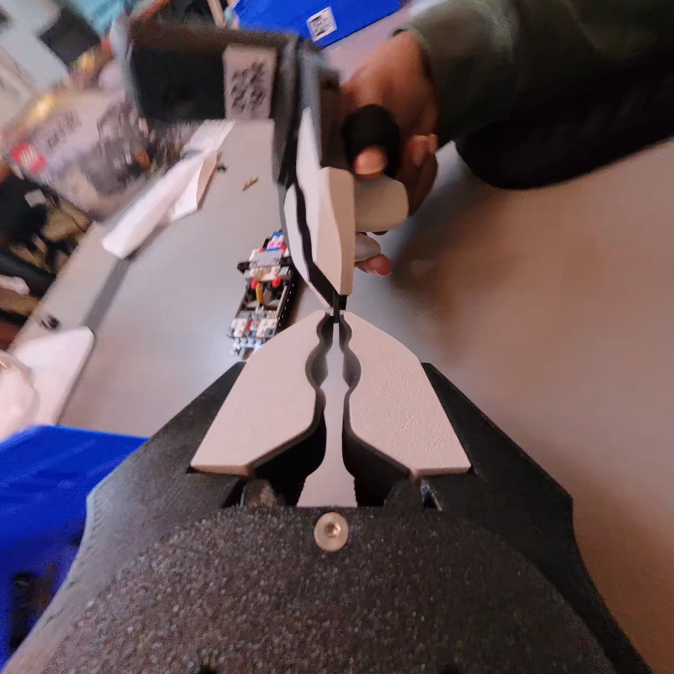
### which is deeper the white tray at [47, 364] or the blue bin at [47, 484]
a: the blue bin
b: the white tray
b

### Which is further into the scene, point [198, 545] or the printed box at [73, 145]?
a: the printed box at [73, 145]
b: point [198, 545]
a

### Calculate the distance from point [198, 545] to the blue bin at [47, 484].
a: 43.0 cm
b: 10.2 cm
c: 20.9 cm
c

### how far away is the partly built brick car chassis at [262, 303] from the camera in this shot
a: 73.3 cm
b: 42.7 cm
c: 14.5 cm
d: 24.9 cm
d

